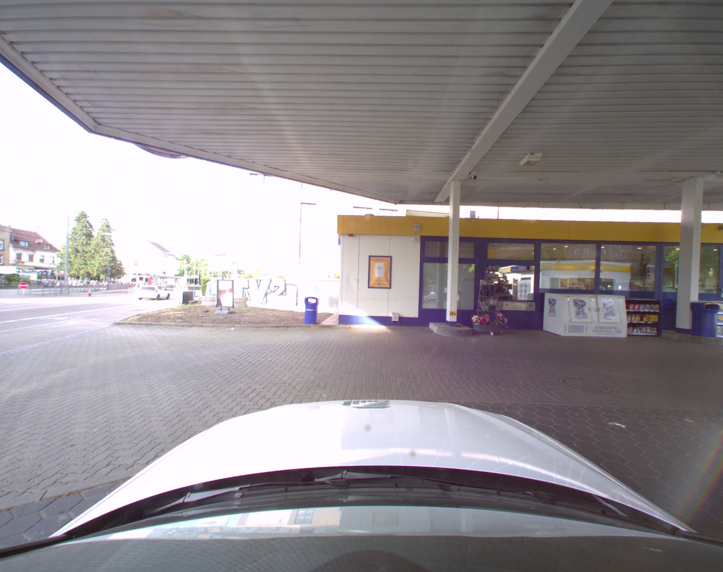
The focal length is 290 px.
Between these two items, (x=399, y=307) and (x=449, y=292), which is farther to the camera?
(x=399, y=307)

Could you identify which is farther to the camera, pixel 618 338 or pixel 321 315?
pixel 321 315

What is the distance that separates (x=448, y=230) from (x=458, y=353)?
4323 mm

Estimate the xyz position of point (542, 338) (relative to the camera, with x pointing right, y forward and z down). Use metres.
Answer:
(4.94, 7.81, 1.41)

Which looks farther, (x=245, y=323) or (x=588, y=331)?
(x=245, y=323)

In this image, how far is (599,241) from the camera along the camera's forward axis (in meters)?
9.14

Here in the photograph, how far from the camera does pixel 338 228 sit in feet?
30.6

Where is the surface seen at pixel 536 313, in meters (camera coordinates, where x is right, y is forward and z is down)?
(5.63, 9.19, 0.87)

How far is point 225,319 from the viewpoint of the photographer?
10.9 metres

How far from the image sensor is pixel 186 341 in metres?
7.79

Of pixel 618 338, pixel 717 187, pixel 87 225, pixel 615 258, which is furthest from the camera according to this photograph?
pixel 87 225

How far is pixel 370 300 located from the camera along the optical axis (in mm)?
9378

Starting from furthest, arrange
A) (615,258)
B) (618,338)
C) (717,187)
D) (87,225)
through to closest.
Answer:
(87,225), (615,258), (717,187), (618,338)

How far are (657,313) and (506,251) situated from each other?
194 inches

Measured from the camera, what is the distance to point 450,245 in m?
8.46

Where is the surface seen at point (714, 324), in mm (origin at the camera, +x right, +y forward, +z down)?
(10620, 8569, 1147)

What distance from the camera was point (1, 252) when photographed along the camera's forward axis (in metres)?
60.8

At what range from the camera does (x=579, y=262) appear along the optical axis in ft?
46.1

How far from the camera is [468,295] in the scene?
368 inches

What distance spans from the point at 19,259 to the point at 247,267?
2804 inches

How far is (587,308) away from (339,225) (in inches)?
304

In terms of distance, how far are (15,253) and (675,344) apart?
10098 centimetres

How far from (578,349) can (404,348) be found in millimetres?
4156
